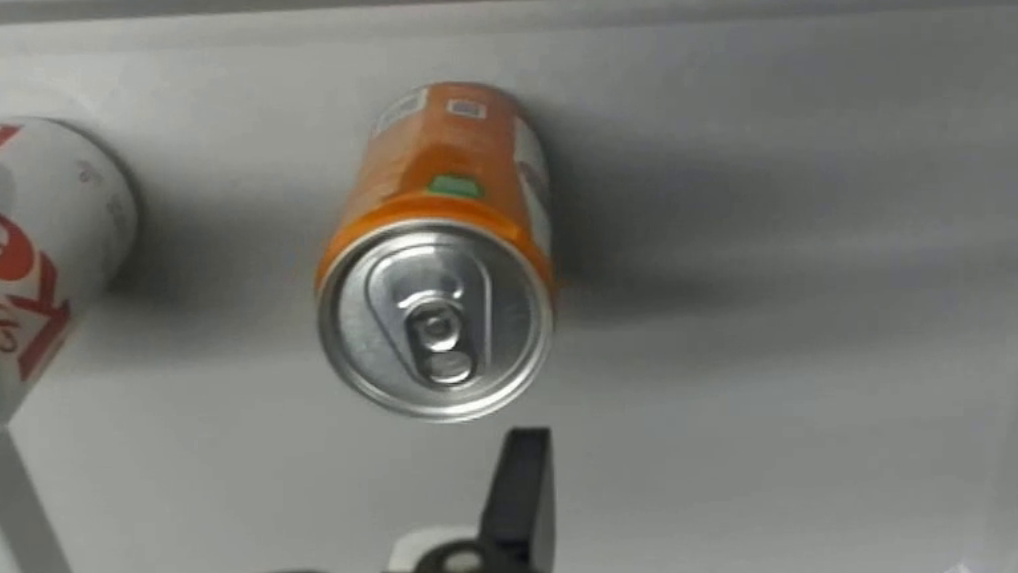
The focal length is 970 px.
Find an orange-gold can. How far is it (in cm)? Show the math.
Location: (437, 261)
Edges: (326, 251), (550, 251)
Size in the image = 550 − 326 = 224 px
Real size ≈ 5.0 cm
Distance = focal length × real size / size in the image = 970 × 5.0 / 224 = 21.7 cm
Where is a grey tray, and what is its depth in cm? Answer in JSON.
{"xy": [844, 99], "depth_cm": 31.5}
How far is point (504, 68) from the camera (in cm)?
29.7
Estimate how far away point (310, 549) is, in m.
0.387
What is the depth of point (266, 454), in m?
0.361
